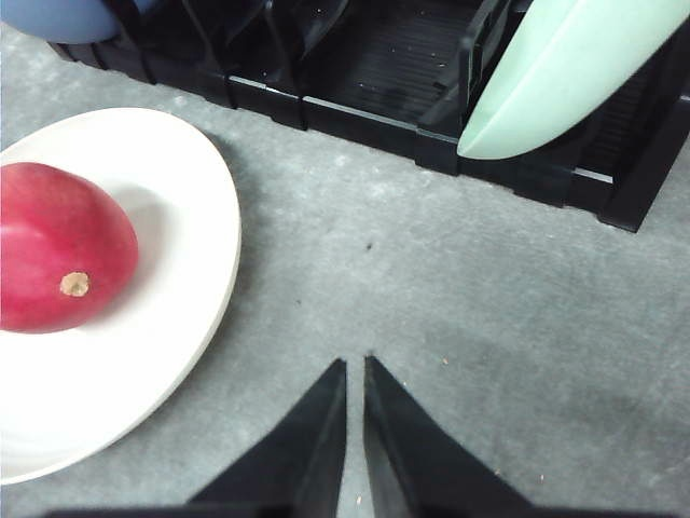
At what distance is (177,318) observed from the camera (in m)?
0.239

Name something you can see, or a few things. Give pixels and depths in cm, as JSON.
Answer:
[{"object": "pomegranate", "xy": [60, 251], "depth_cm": 20.0}, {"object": "plate", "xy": [177, 323], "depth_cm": 23.8}]

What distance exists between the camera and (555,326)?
0.201 metres

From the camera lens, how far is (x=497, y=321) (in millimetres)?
207

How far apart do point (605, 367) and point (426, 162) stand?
122 mm

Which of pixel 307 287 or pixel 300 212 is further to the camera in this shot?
pixel 300 212

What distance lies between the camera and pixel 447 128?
0.751 feet

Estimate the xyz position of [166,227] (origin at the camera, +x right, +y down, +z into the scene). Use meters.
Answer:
(-0.104, -0.017, 0.272)

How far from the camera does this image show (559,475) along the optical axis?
0.178m

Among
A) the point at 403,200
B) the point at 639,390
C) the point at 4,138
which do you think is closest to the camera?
the point at 639,390

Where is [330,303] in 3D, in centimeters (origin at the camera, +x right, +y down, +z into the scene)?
(-1.1, 2.2, 22.8)

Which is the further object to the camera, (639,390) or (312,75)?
(312,75)

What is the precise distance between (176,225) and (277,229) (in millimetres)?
61

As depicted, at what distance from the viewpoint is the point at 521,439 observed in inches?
7.31

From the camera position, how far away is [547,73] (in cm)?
12.2

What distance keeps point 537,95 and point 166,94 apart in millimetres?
263

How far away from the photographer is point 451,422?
194mm

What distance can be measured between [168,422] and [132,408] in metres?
0.017
